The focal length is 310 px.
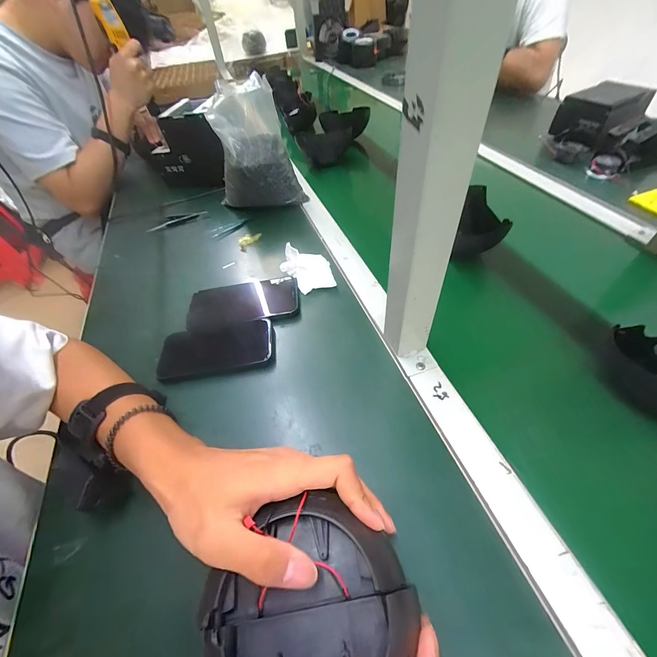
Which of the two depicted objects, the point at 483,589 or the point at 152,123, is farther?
the point at 152,123

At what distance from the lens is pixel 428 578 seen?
0.26 m

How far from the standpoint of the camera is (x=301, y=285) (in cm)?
46.9

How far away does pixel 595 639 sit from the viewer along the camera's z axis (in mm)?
217

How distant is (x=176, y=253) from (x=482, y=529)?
0.61 m

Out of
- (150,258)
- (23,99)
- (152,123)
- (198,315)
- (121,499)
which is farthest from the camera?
(152,123)

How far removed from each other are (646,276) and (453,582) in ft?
1.76

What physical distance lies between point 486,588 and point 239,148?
0.67 meters

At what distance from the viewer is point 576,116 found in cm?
70.1

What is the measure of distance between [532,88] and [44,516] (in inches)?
56.12

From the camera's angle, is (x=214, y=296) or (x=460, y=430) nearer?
(x=460, y=430)

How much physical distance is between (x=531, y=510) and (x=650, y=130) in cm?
75.7

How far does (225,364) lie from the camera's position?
38.2 cm

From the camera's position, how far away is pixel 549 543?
255 millimetres

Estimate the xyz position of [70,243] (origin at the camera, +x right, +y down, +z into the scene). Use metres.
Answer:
(-0.761, -0.251, 0.909)

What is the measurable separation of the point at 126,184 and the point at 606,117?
109.7 centimetres

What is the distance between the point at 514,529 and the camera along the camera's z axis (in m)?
0.26

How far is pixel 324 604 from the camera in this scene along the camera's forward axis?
188 mm

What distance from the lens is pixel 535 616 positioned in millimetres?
228

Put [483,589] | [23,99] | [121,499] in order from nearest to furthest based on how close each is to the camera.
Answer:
1. [483,589]
2. [121,499]
3. [23,99]

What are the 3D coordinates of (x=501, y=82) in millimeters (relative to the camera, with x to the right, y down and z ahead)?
(530, -756, 946)

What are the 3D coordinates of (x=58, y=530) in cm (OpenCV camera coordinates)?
(-25.6, 19.2, 29.2)

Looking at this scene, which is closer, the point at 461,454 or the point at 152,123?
the point at 461,454
